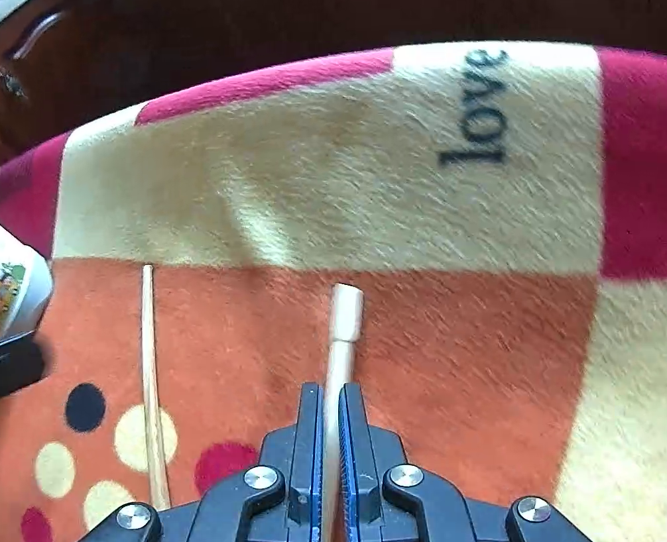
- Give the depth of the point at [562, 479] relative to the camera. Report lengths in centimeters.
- about 10.2 centimeters
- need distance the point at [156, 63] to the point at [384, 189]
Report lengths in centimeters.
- about 113.1 centimeters
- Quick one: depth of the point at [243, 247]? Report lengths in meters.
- about 0.183 meters
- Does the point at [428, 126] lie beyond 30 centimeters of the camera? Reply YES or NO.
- NO
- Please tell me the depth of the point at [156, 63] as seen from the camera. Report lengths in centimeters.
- about 98.3 centimeters
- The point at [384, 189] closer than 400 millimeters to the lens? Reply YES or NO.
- YES
